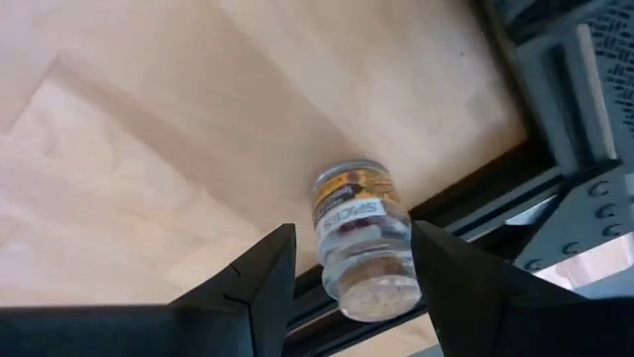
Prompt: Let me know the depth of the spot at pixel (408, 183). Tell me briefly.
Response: About 16.3 cm.

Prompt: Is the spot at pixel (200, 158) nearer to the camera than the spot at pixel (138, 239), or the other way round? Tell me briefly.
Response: Looks like the spot at pixel (200, 158).

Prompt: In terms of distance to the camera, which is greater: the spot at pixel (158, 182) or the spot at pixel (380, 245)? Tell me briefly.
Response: Farther: the spot at pixel (158, 182)

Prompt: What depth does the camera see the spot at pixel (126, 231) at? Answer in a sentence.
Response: That's 16.5 cm.

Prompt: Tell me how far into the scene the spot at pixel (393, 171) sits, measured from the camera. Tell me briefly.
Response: Looks like 15.6 cm.

